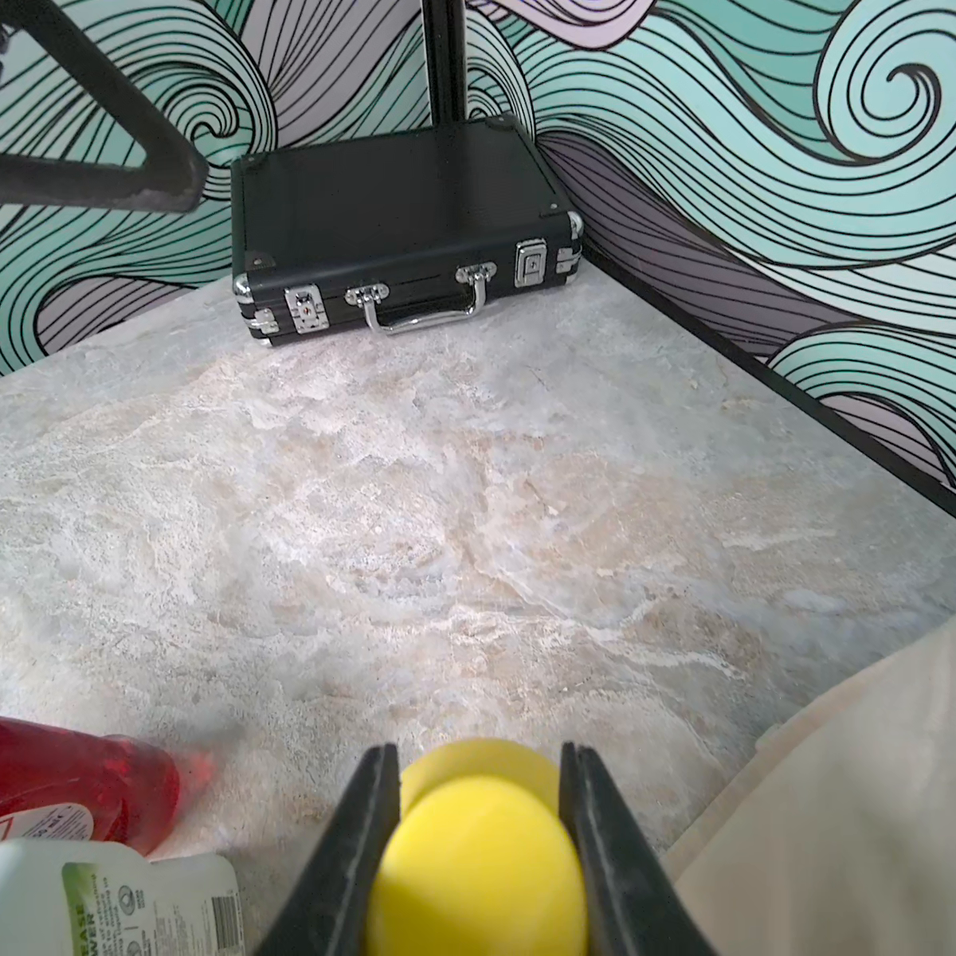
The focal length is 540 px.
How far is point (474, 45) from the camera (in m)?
0.581
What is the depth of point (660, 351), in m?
0.466
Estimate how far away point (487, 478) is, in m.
0.399
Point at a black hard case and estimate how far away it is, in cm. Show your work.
Pixel: (405, 207)
Edges: (232, 255), (569, 203)
Apparent span = √((569 - 232)² + (255 - 203)²) = 341 px
Real span ≈ 29.3 cm
Distance = focal length · real span / apparent span = 540 · 29.3 / 341 = 46.4 cm
